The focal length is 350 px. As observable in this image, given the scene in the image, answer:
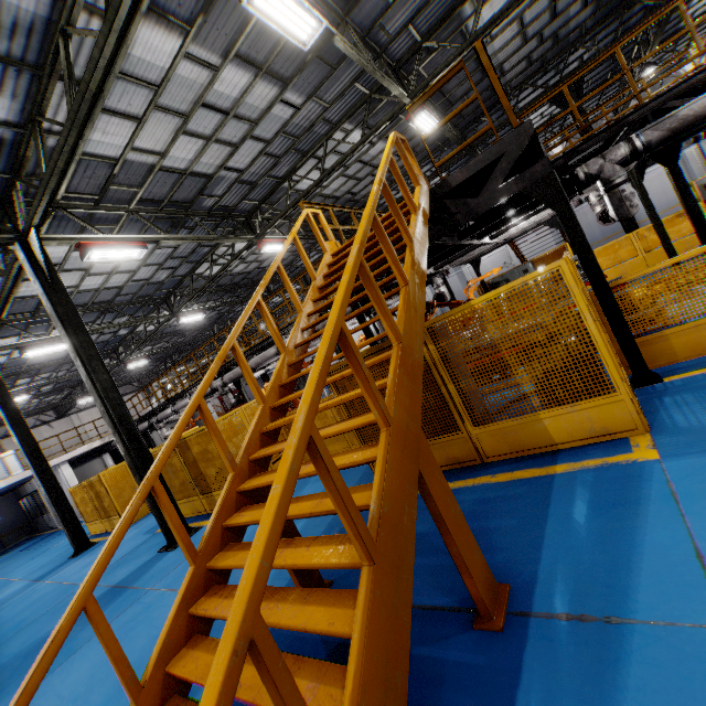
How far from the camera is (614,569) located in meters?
2.71

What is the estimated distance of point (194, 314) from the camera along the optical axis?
19672mm

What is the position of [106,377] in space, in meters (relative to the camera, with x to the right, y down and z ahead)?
(-5.94, 0.60, 8.50)

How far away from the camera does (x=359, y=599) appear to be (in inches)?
76.5

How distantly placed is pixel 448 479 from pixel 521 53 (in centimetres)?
1564

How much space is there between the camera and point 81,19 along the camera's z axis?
19.0ft

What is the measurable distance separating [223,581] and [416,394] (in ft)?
8.38

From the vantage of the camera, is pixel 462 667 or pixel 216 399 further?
pixel 216 399

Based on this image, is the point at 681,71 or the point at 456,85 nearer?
the point at 456,85

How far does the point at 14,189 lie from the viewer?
7.94 metres

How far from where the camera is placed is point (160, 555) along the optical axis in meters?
8.22

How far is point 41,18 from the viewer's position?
5.54m

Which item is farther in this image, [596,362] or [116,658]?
[596,362]

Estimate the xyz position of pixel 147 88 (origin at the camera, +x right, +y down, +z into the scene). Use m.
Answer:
(-4.35, -5.58, 7.46)

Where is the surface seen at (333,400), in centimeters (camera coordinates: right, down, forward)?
(-20, 49, 361)

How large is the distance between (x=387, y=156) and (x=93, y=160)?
792 cm

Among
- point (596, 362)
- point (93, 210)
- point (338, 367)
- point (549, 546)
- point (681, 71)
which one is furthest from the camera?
point (681, 71)

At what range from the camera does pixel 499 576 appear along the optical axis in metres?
3.15

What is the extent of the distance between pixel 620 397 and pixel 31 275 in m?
11.7

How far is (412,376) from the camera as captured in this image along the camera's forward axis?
315 centimetres

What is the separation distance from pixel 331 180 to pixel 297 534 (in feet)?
48.5

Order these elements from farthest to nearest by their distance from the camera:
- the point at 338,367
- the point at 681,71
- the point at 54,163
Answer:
1. the point at 681,71
2. the point at 54,163
3. the point at 338,367

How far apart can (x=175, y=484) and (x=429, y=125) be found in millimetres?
13672
